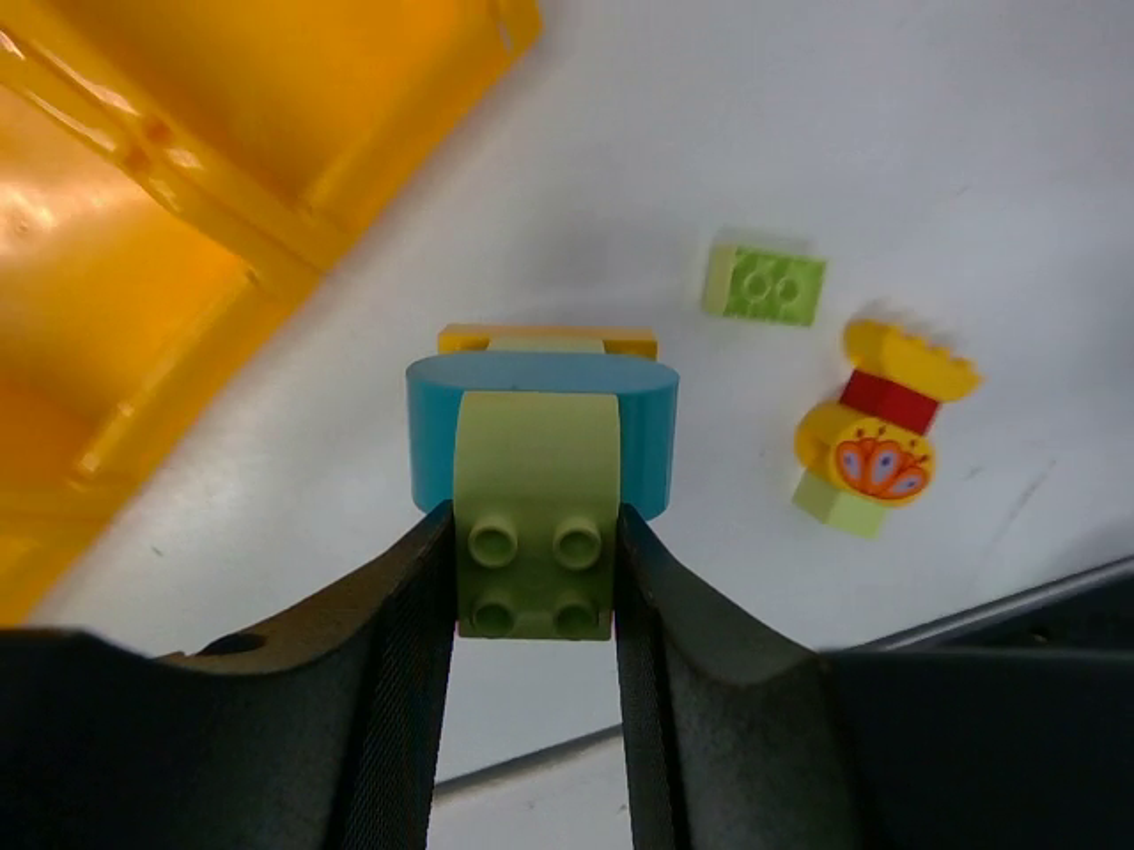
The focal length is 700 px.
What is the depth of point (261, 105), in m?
0.254
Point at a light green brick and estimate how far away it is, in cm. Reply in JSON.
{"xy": [833, 505], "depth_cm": 34.3}
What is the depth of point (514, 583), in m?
0.130
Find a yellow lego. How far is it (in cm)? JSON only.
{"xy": [879, 349], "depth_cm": 32.6}
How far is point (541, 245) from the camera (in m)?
0.296
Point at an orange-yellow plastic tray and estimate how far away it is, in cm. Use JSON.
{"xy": [199, 151], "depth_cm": 19.1}
